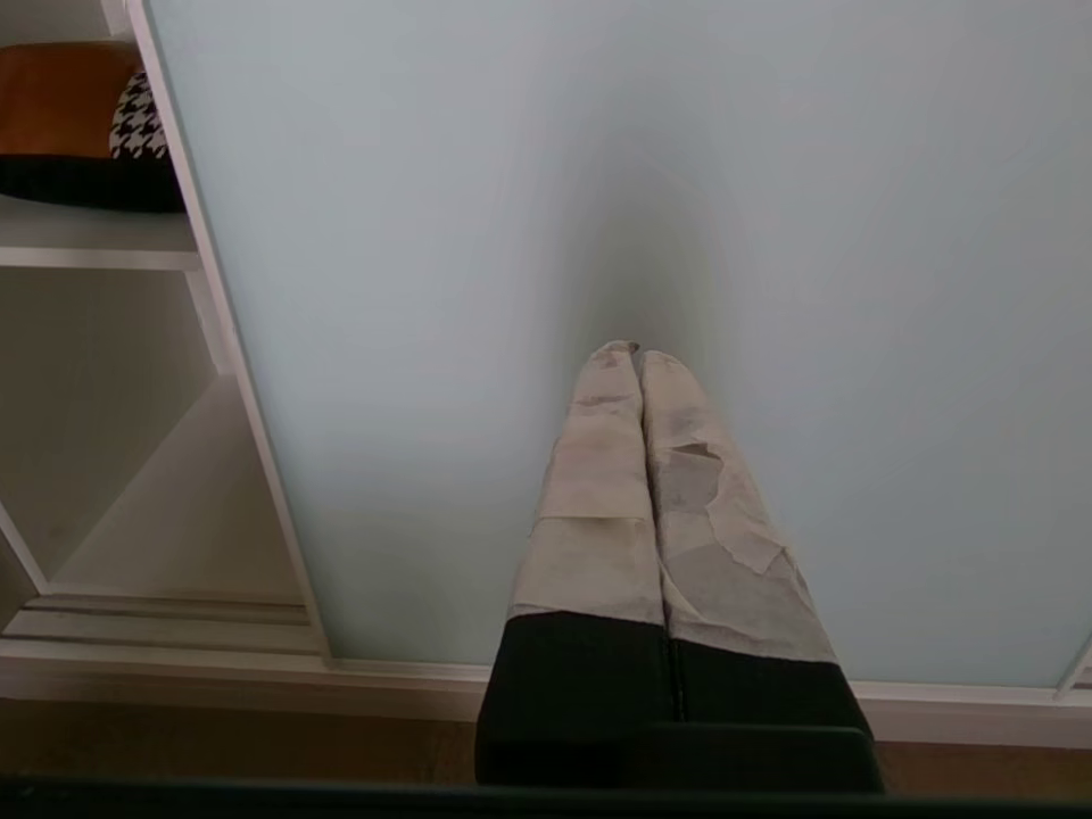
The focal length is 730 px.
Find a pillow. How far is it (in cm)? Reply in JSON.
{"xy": [33, 126], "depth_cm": 62.9}
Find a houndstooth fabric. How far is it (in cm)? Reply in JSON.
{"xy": [134, 140], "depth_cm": 62.3}
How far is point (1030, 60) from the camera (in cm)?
43.0
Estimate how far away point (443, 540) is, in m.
0.696
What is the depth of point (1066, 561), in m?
0.665
